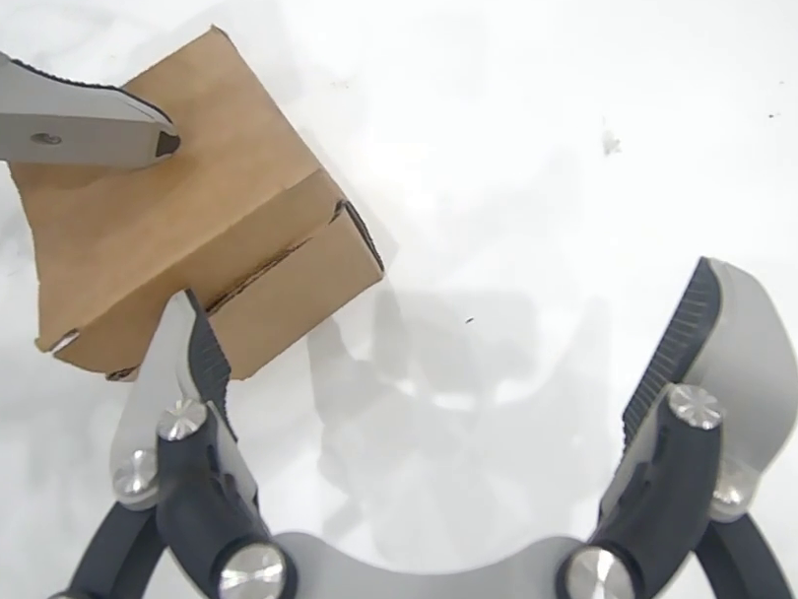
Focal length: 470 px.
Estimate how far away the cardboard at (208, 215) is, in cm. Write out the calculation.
Actual size ~ 8.5 cm
Opposite edges: (38, 335), (307, 147)
Size in the image = sqrt((307 - 38)**2 + (335 - 147)**2) = 328 px
Depth = focal length * actual size / size in the image = 470 * 8.5 / 328 = 12.2 cm
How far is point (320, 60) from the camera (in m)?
0.237
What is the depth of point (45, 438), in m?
0.195
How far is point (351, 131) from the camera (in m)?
0.226
